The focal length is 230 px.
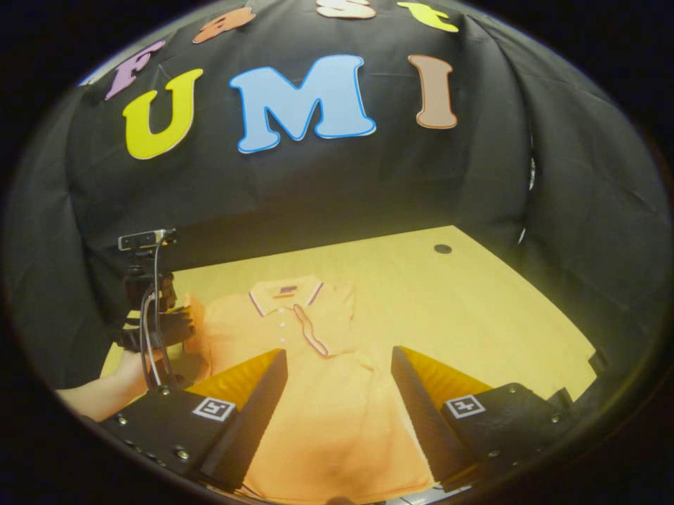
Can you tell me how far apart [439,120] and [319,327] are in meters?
0.680

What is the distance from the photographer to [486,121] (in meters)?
0.476

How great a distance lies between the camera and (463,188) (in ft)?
2.115

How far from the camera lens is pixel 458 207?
69.3 centimetres

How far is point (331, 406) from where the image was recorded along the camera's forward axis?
0.861 feet

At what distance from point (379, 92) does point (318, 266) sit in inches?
22.28

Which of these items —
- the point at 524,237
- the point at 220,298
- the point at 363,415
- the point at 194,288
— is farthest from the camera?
the point at 524,237

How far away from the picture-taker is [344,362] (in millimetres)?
336

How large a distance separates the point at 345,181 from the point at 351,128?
0.556 feet

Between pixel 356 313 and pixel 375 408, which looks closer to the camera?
pixel 375 408

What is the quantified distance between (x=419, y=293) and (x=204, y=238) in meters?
0.624

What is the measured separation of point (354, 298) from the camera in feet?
1.578

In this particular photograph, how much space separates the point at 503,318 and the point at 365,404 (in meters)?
0.342

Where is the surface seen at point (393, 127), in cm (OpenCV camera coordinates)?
(14.9, -38.1, 49.7)

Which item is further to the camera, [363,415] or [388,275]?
[388,275]

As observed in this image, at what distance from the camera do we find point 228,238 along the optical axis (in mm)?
619

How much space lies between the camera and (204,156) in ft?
1.534

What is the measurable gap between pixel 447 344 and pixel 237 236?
0.622m

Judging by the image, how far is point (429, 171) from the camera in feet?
1.963

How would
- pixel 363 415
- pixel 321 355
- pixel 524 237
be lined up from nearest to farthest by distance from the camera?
pixel 363 415 → pixel 321 355 → pixel 524 237

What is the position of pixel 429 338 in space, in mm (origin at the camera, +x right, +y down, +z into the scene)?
(172, 180, 363)

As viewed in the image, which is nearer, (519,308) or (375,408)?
(375,408)

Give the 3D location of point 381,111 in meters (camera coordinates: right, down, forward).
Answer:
(0.114, -0.415, 0.465)
